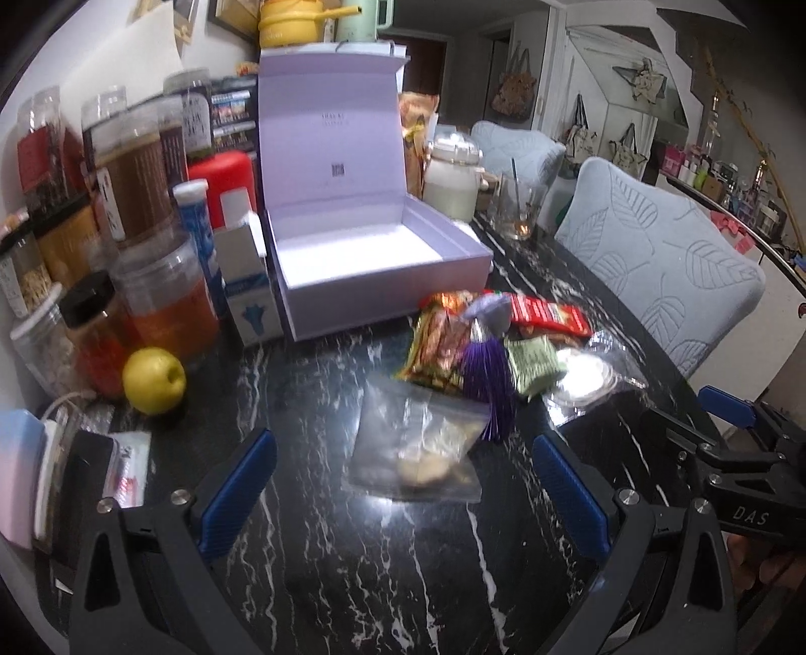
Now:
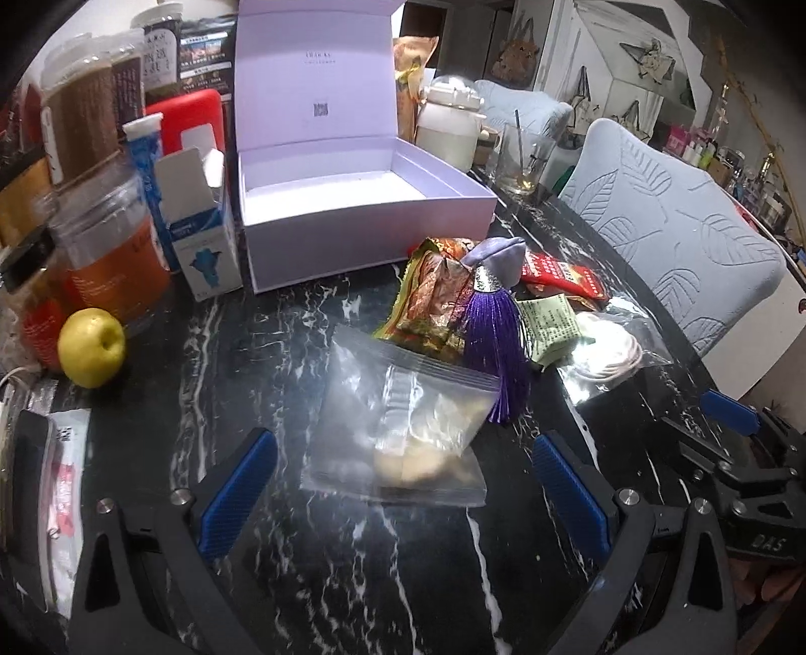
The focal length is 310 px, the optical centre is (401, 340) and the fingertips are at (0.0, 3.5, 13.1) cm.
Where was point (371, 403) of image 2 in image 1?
[395, 426]
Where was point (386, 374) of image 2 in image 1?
[405, 404]
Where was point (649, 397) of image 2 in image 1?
[627, 417]
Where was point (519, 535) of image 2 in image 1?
[509, 526]
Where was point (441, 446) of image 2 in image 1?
[445, 455]
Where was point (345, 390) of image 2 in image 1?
[375, 417]
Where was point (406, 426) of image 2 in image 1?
[420, 441]
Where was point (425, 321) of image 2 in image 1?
[434, 365]
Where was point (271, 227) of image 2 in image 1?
[308, 289]
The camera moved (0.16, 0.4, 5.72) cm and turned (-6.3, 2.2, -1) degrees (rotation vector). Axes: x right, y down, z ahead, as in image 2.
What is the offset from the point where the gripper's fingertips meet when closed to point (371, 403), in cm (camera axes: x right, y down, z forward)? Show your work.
Same point in image 1: (395, 426)
Lens distortion: too large to triangulate
Depth by eye ~ 13.3 cm
Right of the camera = (x - centre x) * depth / focal length = (371 - 401) * 13.3 / 310 = -1.3 cm
Down from the camera = (y - centre y) * depth / focal length = (403 - 340) * 13.3 / 310 = 2.7 cm
From the fingertips = (right, down, depth) - fingertips = (-1.3, 2.7, 13.3) - (0.0, 3.5, 13.1) = (-1.3, -0.8, 0.2) cm
Between the fingers? yes
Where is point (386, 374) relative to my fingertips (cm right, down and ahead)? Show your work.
Same point in image 1: (405, 404)
Lens distortion: small
Corrected for the turn = (405, 404) rotated by (6.3, -2.2, 1) degrees = (392, 369)
Parallax in x = 392 - 386 = 6 px, too small to triangulate
Depth by eye ~ 13.8 cm
Right of the camera = (x - centre x) * depth / focal length = (386 - 401) * 13.8 / 310 = -0.7 cm
Down from the camera = (y - centre y) * depth / focal length = (374 - 340) * 13.8 / 310 = 1.5 cm
From the fingertips = (right, down, depth) - fingertips = (-0.7, 1.5, 13.8) - (0.0, 3.5, 13.1) = (-0.7, -2.0, 0.7) cm
Between the fingers? maybe
